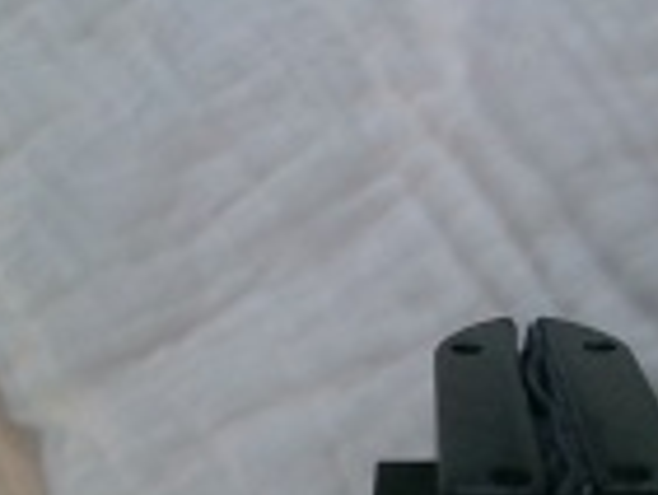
the point at [67, 114] depth ... 0.171m
the point at [632, 142]–the point at [67, 114] distance ... 0.089m
the point at [632, 142] range from camera ... 0.147m
the point at [371, 147] distance to camera ... 0.156m
the point at [352, 100] camera range ... 0.161m
the point at [413, 44] distance to camera ... 0.164m
